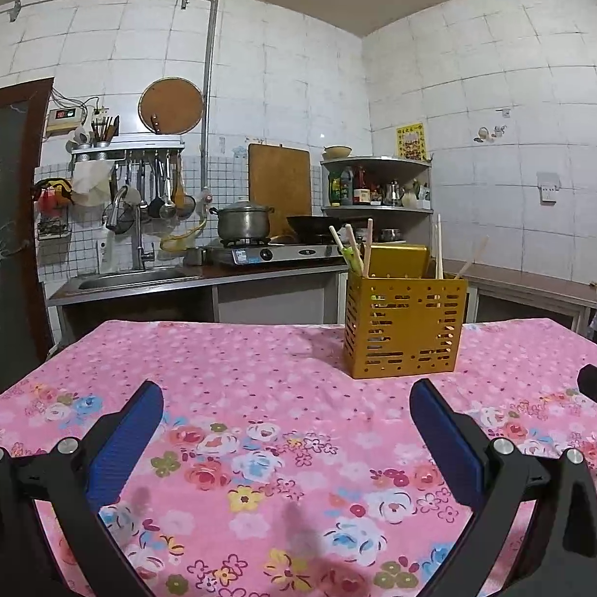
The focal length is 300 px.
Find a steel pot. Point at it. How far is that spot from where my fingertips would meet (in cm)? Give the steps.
Where the fingertips would meet: pixel (283, 378), depth ~ 13.1 cm
Steel pot: pixel (242, 221), depth ~ 129.1 cm
Forward = object depth - fingertip depth = 129.1 - 13.1 = 116.0 cm
Right of the fingertips ~ -18.3 cm
Down from the fingertips ~ -38.1 cm
Distance = sqrt(forward**2 + right**2 + down**2) = sqrt(116.0**2 + (-18.3)**2 + (-38.1)**2) = 123.5 cm
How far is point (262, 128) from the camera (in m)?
1.636
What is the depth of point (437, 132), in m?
1.596
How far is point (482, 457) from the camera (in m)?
0.060
